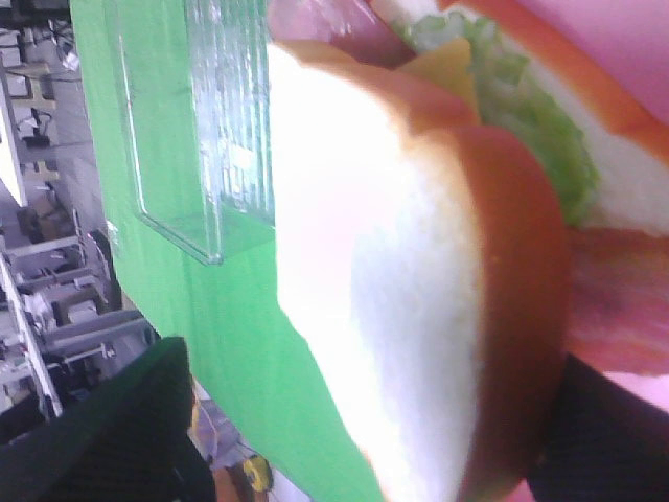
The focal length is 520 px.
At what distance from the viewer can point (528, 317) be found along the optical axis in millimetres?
90

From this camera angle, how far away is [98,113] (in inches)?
22.99

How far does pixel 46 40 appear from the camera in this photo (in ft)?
12.04

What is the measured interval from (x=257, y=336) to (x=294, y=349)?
0.05 metres

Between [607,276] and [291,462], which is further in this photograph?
[291,462]

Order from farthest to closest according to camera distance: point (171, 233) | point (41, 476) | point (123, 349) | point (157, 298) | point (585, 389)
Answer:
point (123, 349) → point (157, 298) → point (171, 233) → point (585, 389) → point (41, 476)

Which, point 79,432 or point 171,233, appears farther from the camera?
point 171,233

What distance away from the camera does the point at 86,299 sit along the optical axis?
365.9 centimetres

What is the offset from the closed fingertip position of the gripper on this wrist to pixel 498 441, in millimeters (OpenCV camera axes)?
(29, 6, -26)

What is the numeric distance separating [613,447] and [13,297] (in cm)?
352.0

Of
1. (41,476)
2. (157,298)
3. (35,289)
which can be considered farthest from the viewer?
(35,289)

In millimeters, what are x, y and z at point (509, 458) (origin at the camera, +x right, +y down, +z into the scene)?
(32, 42, 97)

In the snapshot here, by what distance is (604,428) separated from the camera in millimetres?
77

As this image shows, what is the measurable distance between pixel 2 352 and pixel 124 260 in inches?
105.30

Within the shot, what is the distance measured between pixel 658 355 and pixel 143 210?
0.32 meters

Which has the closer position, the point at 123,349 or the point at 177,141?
the point at 177,141

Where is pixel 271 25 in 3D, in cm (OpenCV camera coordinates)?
(-2.5, -8.0, 20.4)

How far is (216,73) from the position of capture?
33.1 cm

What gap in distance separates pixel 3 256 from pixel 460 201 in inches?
150.59

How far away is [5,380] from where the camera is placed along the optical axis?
2619 mm

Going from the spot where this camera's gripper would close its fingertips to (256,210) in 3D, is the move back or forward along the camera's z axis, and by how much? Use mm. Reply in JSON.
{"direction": "forward", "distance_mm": 205}

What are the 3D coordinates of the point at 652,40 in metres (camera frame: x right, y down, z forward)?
(0.076, -0.046, 0.126)

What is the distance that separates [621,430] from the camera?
2.99 inches

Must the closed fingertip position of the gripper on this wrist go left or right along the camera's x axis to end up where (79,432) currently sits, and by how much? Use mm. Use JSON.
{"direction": "left", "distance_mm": 38}

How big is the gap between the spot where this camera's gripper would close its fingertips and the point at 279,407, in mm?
270

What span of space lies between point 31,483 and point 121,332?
357.4cm

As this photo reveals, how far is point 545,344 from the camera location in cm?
9.2
